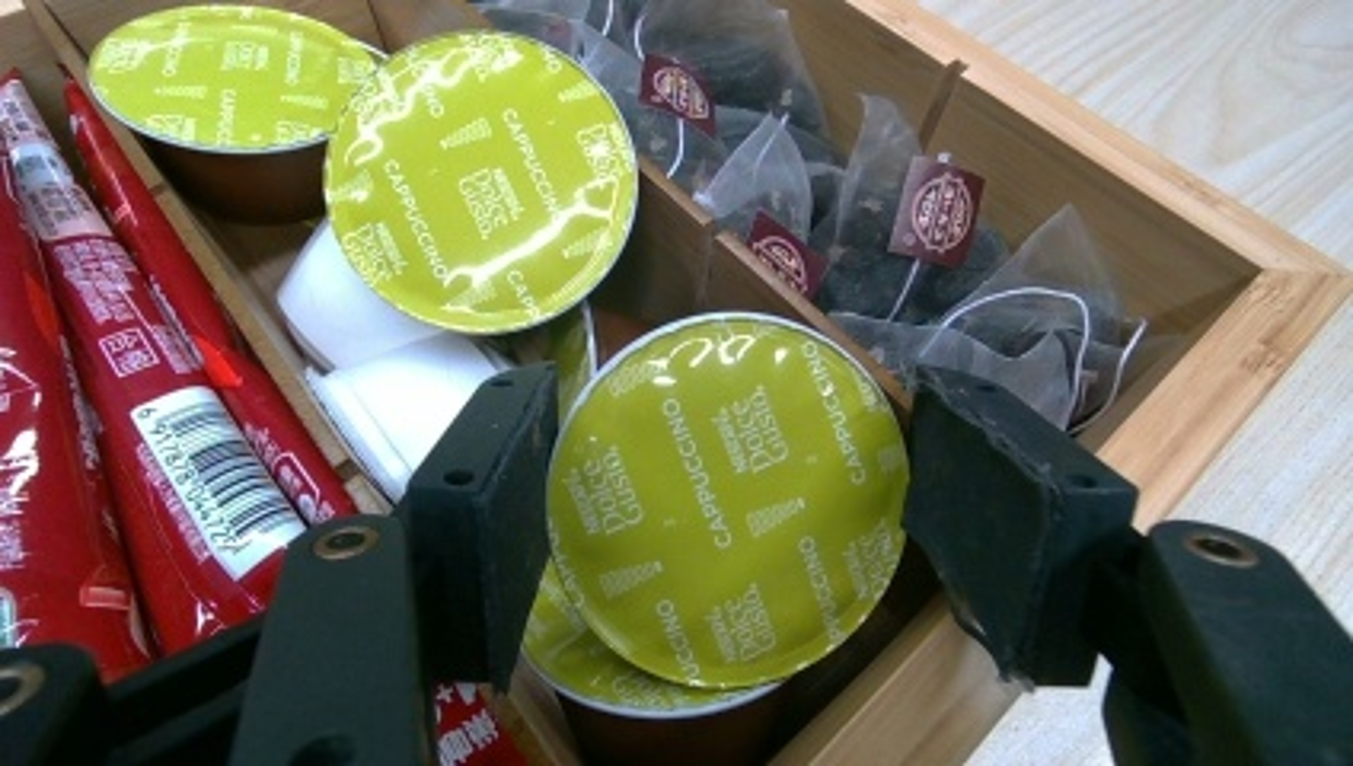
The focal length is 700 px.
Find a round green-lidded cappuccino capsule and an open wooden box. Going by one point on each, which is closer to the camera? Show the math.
Round green-lidded cappuccino capsule: pixel (725, 499), depth: about 8.8 cm
Open wooden box: pixel (1262, 288), depth: about 11.7 cm
Comparison: 8.8 < 11.7
Answer: round green-lidded cappuccino capsule
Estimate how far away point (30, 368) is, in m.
0.101
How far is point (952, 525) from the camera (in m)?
0.083
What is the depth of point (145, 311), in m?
0.118
